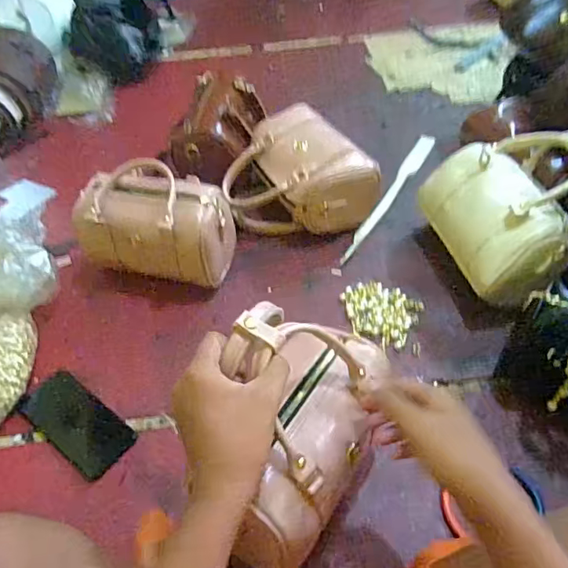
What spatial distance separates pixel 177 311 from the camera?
0.843 metres

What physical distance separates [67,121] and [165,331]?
672 millimetres

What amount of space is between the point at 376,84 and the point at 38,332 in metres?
0.928

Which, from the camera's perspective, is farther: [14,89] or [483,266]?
[14,89]

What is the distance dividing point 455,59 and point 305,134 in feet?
2.188

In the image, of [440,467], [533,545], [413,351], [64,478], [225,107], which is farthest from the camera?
[225,107]

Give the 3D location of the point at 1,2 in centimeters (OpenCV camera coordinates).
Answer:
(-72.1, -71.9, 134.3)

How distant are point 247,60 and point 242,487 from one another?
124.5 cm

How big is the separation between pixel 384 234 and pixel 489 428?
1.199ft

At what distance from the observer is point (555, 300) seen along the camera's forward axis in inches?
24.48

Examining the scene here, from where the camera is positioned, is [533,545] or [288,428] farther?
[288,428]

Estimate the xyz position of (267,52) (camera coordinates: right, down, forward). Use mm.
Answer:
(-46, -626, 1425)

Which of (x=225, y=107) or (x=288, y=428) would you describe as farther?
(x=225, y=107)

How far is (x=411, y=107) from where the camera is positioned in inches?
46.37

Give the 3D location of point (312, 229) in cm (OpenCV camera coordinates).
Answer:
(4.8, -9.1, 88.0)

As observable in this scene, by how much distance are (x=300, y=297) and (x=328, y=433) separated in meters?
0.388

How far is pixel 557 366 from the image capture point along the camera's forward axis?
2.052ft

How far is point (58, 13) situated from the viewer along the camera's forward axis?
136.7cm

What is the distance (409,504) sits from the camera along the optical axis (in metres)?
0.627

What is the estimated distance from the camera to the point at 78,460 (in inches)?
27.08

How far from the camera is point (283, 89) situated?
1316 millimetres

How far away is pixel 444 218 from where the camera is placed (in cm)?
80.8

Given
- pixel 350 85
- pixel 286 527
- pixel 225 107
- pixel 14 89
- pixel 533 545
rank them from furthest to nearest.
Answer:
pixel 350 85, pixel 14 89, pixel 225 107, pixel 286 527, pixel 533 545
